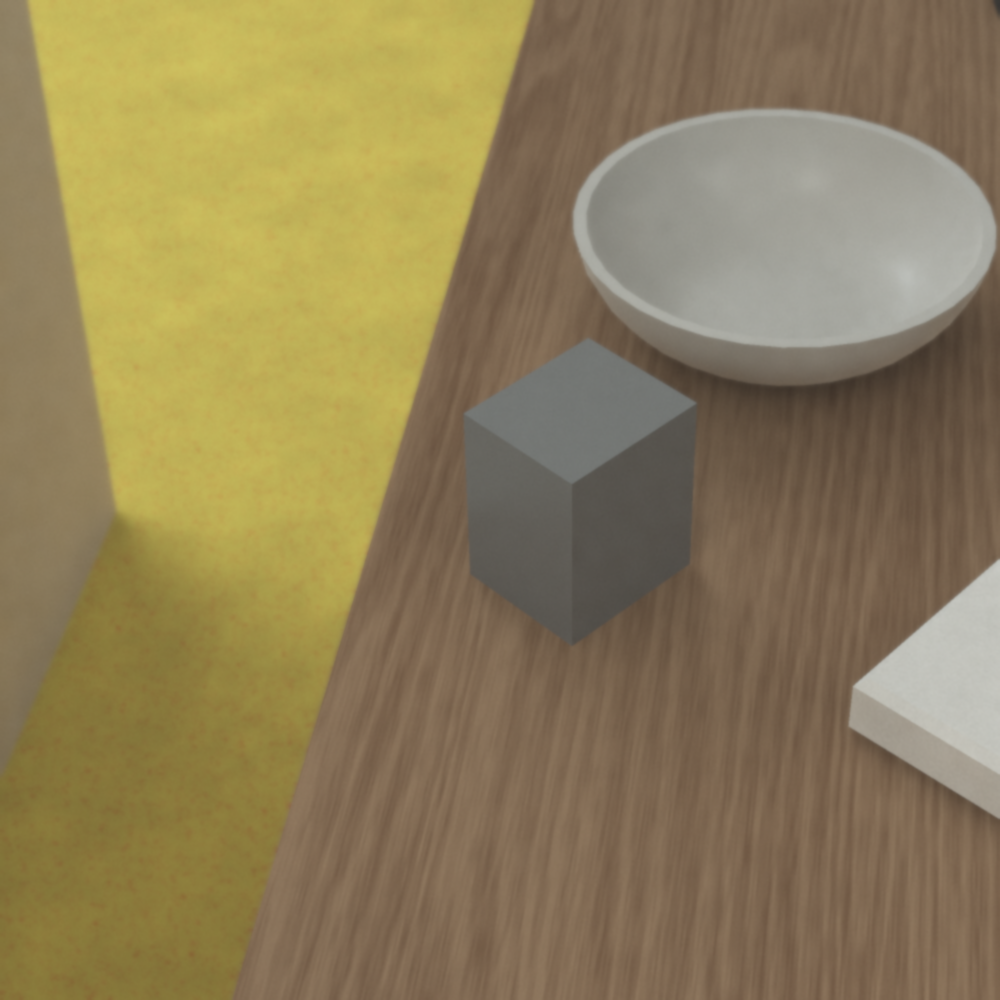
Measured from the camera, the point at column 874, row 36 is 65 cm away.
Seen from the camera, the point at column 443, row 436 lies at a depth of 52 cm.
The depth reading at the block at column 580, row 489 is 44 cm.
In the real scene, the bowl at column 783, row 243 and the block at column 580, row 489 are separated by 15 cm, point to point.
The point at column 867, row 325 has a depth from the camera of 54 cm.
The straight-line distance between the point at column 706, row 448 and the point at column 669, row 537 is 5 cm.
